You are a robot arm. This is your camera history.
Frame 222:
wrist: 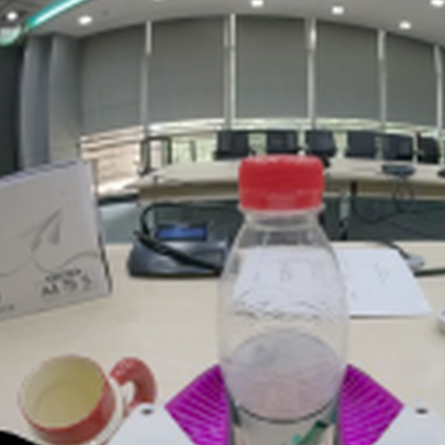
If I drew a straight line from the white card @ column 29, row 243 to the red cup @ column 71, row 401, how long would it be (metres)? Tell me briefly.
Approximately 0.329 m.

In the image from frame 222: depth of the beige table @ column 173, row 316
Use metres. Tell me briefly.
Looks like 0.416 m.

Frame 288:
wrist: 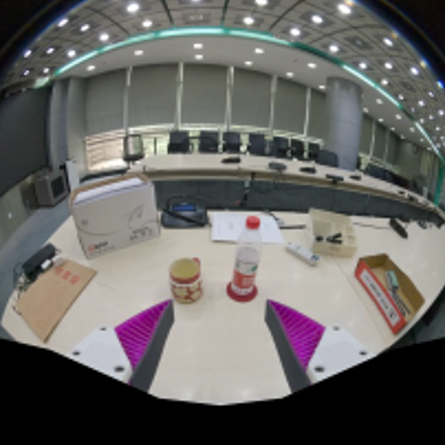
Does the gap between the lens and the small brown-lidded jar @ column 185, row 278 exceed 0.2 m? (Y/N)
Y

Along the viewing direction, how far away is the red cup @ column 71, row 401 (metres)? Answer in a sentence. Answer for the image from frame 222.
The red cup @ column 71, row 401 sits about 0.162 m away.

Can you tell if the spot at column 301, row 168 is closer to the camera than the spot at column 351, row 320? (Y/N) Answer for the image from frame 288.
N

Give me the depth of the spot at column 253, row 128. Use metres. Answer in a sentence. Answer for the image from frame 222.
The spot at column 253, row 128 sits about 4.921 m away.

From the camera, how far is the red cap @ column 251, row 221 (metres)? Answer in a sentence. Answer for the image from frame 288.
I'd estimate 0.415 m.

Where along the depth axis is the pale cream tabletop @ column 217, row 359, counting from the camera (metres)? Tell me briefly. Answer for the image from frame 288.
0.339 m, roughly.

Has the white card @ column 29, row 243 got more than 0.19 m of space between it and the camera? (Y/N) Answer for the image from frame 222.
Y

